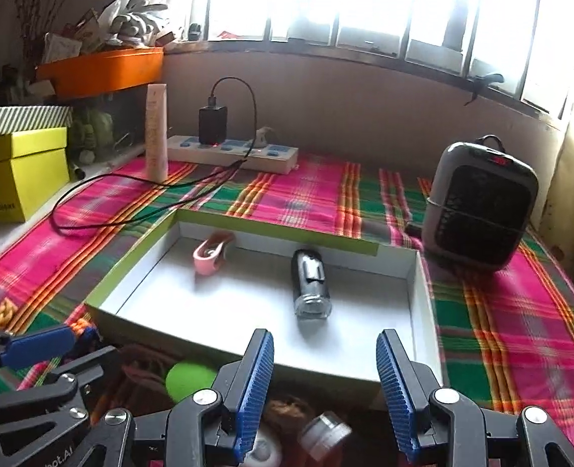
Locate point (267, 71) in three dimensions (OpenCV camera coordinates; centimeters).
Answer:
(-4.7, -32.9, 57.0)

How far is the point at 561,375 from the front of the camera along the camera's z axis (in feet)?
0.574

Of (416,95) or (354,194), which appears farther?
(416,95)

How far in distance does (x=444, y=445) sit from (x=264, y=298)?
0.202 m

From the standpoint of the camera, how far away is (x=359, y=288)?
0.874 ft

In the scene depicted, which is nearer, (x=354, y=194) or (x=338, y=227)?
(x=338, y=227)

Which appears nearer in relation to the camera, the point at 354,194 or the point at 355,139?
the point at 354,194

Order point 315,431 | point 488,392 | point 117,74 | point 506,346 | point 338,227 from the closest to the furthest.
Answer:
point 315,431, point 488,392, point 506,346, point 338,227, point 117,74

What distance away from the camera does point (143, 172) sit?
474 mm

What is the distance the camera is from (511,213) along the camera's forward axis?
0.257m

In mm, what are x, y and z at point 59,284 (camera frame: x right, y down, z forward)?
(-226, 43, 240)

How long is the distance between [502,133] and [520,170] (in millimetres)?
380

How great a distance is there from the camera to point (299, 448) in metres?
0.147

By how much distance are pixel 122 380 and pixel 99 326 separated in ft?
0.140

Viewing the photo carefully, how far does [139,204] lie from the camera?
1.225 ft

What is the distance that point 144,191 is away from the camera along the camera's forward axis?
0.405m

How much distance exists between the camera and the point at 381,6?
1.621 feet

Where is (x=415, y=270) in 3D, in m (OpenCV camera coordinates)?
(0.114, 0.032, 0.257)

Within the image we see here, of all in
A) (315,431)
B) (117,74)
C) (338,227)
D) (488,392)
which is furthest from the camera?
(117,74)

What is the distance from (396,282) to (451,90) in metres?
0.467

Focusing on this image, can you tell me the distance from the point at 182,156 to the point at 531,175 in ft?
1.685

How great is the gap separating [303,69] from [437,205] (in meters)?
0.415

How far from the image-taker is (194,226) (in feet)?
1.001
